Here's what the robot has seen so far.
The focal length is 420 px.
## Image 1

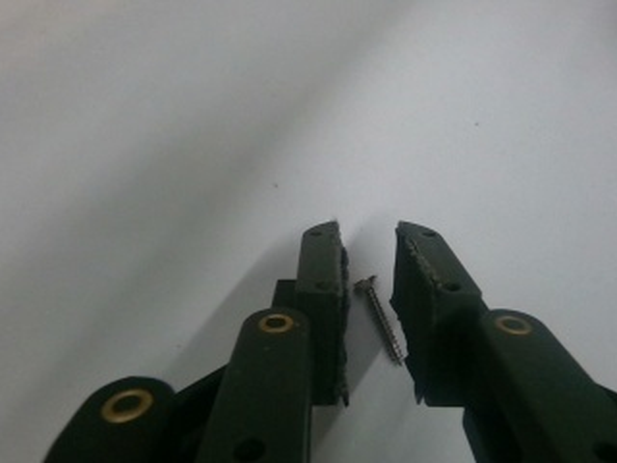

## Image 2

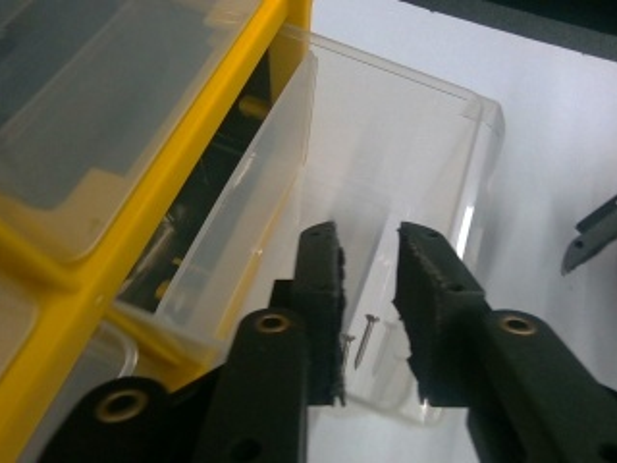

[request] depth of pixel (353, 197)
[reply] That's 245 millimetres.
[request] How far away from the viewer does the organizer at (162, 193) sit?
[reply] Around 112 millimetres.
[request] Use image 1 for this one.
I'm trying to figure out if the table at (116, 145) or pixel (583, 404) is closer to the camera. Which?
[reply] Looks like pixel (583, 404).
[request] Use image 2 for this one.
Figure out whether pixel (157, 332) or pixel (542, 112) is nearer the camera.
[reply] The nearer one is pixel (157, 332).
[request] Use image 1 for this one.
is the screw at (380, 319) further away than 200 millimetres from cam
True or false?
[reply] False
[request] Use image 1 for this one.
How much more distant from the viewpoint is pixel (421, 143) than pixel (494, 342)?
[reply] Roughly 77 millimetres farther from the camera.
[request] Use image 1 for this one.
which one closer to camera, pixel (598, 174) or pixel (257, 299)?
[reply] It's pixel (257, 299).
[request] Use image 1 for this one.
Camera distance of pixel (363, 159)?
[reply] It's 137 millimetres away.
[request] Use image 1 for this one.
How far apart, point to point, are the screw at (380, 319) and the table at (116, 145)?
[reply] ~96 millimetres
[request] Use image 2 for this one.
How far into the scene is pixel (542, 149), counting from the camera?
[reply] Estimated at 278 millimetres.
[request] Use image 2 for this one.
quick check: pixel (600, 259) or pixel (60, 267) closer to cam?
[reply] The closer one is pixel (60, 267).
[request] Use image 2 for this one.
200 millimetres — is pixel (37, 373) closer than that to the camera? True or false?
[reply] True
